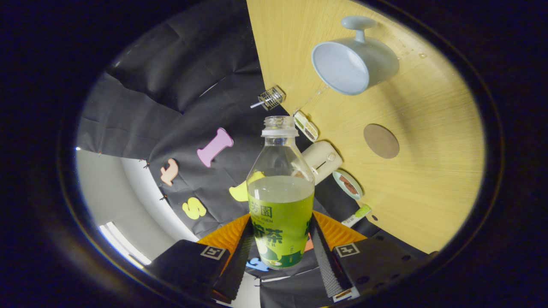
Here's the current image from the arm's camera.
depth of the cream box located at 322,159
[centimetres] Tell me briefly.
I'd estimate 52 cm.
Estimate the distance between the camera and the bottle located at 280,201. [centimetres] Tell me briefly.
Roughly 10 cm from the viewpoint.
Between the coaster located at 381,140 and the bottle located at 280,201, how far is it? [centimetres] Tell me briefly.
Estimated: 36 cm.
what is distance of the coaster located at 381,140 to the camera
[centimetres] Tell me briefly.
30 cm from the camera.
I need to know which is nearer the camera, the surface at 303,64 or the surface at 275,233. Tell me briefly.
Pretty sure it's the surface at 275,233.
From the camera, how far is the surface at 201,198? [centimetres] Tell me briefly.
88 cm, roughly.
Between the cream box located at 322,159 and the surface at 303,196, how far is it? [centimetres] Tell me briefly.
My estimate is 45 cm.
